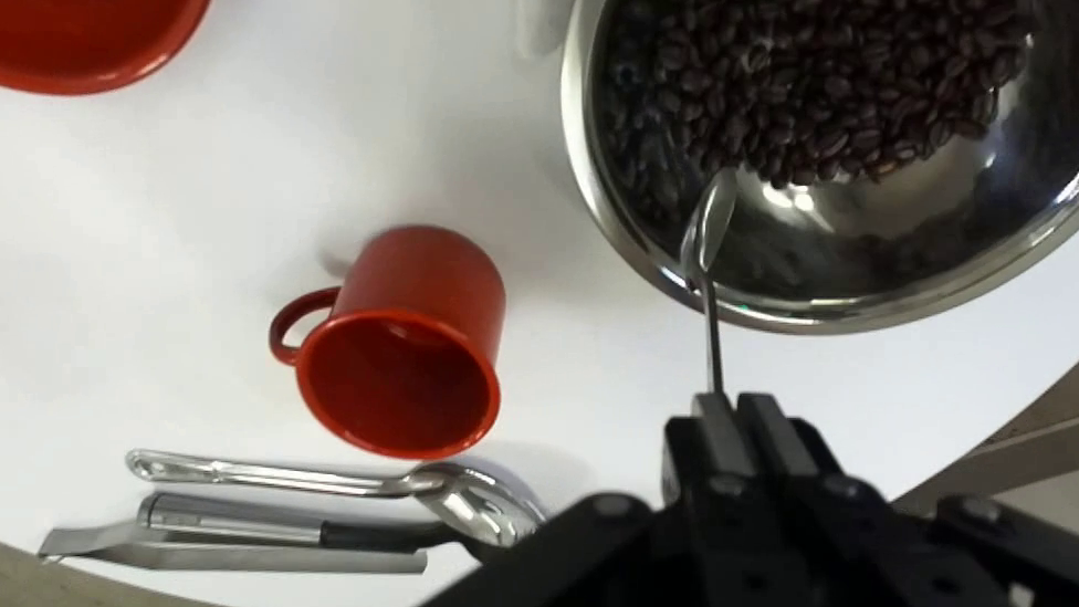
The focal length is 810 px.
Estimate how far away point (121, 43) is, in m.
0.31
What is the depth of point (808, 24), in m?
0.31
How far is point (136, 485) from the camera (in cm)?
53.8
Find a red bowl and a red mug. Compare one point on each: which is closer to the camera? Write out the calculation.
Red bowl: pixel (60, 39), depth ≈ 30.8 cm
Red mug: pixel (394, 359), depth ≈ 41.1 cm
Depths: 30.8 < 41.1
Closer: red bowl
